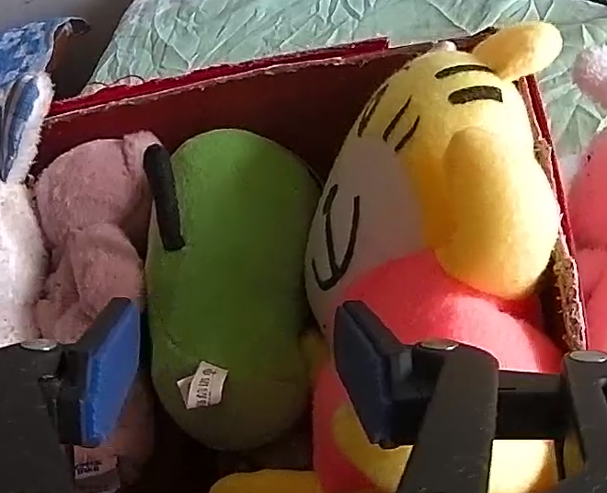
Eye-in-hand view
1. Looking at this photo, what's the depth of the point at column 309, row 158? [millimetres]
Roughly 305 mm
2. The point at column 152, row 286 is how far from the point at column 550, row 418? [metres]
Roughly 0.189 m
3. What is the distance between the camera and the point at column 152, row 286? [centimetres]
Roughly 25.7 cm
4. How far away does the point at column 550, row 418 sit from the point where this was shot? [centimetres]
Roughly 9.3 cm
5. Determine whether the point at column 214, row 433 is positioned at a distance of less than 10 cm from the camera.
No
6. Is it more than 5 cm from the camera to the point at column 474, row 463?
Yes
